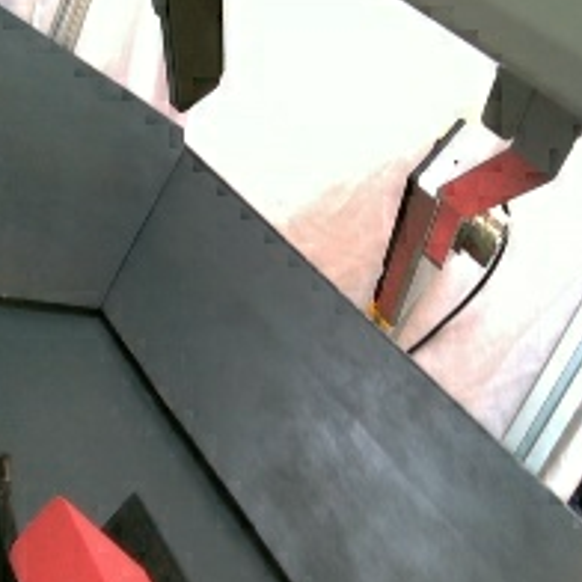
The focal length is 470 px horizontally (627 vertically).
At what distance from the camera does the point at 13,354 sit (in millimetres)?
354

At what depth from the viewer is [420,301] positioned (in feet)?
1.885

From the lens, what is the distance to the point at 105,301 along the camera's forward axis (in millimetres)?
481

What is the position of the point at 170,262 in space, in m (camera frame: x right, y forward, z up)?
(-0.135, 0.512, 0.024)

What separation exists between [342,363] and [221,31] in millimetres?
340

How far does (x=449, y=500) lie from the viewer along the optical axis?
0.402 m

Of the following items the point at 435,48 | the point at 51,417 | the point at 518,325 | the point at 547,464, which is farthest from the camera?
the point at 435,48

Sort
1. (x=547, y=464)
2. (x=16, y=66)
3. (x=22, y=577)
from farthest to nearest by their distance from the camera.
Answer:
1. (x=547, y=464)
2. (x=16, y=66)
3. (x=22, y=577)

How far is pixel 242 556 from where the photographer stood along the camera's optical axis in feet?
1.184

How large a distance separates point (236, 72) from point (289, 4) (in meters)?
0.108

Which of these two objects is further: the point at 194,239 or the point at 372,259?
the point at 372,259

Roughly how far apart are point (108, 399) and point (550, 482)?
16.46 inches

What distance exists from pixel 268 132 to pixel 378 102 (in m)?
0.159

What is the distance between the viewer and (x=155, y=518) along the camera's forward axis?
33.0cm

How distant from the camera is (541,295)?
0.515 meters

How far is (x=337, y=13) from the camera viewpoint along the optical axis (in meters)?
0.629

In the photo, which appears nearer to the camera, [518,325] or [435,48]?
[518,325]

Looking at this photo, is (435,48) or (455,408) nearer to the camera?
(455,408)

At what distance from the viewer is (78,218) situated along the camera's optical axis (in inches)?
18.04

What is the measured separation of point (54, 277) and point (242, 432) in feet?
0.690

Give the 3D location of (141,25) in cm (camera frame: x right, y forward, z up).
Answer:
(-27.5, 81.8, 36.5)

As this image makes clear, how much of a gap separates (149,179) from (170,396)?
226mm

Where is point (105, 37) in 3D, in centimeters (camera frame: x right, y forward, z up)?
(-35.7, 85.5, 36.7)
